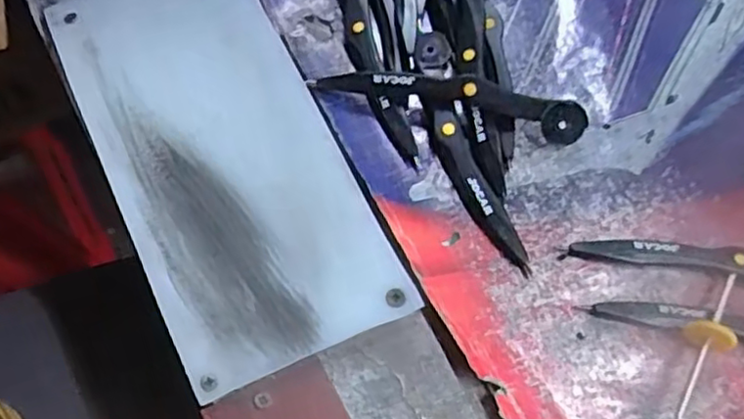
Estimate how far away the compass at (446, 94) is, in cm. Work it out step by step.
Edges: (320, 78), (582, 136)
Physical span ≈ 11.5 cm
Apparent span = √((582 - 320)² + (136 - 78)²) = 268 px
Focal length ≈ 660 px
Depth = focal length × physical span / apparent span = 660 × 11.5 / 268 = 28.3 cm
